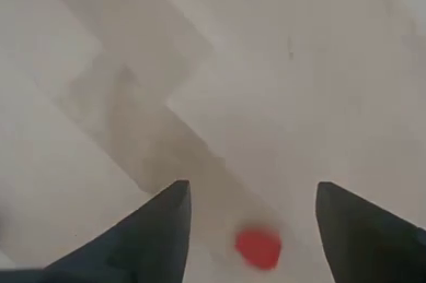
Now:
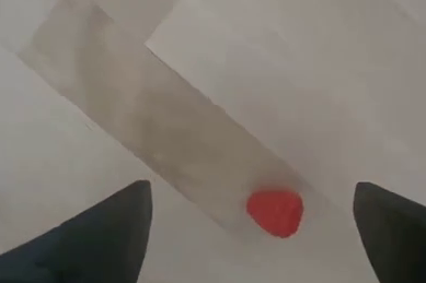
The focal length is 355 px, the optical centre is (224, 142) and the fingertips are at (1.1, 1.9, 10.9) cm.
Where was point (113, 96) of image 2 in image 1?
[131, 141]
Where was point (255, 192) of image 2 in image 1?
[243, 232]
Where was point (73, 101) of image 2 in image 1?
[96, 141]
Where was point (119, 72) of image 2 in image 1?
[139, 122]
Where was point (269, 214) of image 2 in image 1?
[254, 251]
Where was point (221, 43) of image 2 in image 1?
[227, 106]
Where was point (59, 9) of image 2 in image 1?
[93, 66]
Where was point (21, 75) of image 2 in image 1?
[53, 117]
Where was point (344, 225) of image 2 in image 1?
[314, 264]
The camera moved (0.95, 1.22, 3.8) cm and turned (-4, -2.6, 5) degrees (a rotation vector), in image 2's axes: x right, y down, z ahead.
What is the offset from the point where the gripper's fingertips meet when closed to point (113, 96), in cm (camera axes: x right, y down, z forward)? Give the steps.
In image 1: (131, 141)
Lens distortion: small
Without the rotation = (131, 141) rotated by (4, 2.6, -5) degrees = (147, 124)
Shift in x = 147 - 113 = 34 px
Pixels from centre = 147 - 224 = -77 px
Depth = (focal length * move right - pixels from centre * move ahead) / shift = (355 * 0.95 - (-77) * 3.8) / 34 = (337.25 - (-292.6)) / 34 = 629.85 / 34 = 18.5 cm
Right of the camera = (x - centre x) * depth / focal length = (113 - 224) * 18.5 / 355 = -5.8 cm
Down from the camera = (y - centre y) * depth / focal length = (96 - 142) * 18.5 / 355 = -2.4 cm
From the fingertips = (right, down, depth) - fingertips = (-5.8, -2.4, 18.5) - (1.1, 1.9, 10.9) = (-6.9, -4.3, 7.6) cm
Between the fingers? no
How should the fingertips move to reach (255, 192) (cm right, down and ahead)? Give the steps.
In image 1: (243, 232)
Lens distortion: small, but the shift is too small to rely on once the turn is undone
Depth by eye: about 18.0 cm
Right of the camera = (x - centre x) * depth / focal length = (255 - 224) * 18.0 / 355 = 1.6 cm
Down from the camera = (y - centre y) * depth / focal length = (192 - 142) * 18.0 / 355 = 2.5 cm
From the fingertips = (right, down, depth) - fingertips = (1.6, 2.5, 18.0) - (1.1, 1.9, 10.9) = (0.5, 0.6, 7.1) cm
Between the fingers? no
